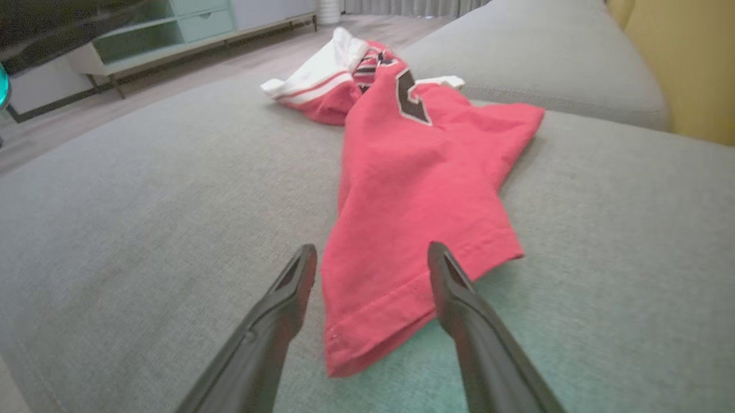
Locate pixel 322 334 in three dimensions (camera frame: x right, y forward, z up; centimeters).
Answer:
(-2.3, 14.5, -5.3)

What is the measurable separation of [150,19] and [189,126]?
6.936 ft

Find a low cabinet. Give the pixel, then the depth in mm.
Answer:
(173, 28), 1785 mm

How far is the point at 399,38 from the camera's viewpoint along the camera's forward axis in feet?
7.780

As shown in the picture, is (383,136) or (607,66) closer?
(383,136)

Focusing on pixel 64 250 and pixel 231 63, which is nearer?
pixel 64 250

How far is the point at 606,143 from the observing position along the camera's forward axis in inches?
9.77

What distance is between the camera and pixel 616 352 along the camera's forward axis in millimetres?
123

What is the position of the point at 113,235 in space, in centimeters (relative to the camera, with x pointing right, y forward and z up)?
(-19.9, 21.5, -0.4)

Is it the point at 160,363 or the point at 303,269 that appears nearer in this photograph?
the point at 303,269

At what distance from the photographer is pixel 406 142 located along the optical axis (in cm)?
18.6

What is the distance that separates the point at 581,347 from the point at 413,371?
0.253 feet

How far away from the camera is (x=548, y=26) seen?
72.3 cm

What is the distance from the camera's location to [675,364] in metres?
0.116

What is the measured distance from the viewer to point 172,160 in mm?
277

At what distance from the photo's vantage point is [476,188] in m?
0.164

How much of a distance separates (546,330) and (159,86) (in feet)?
7.682

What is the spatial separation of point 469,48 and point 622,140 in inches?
17.59
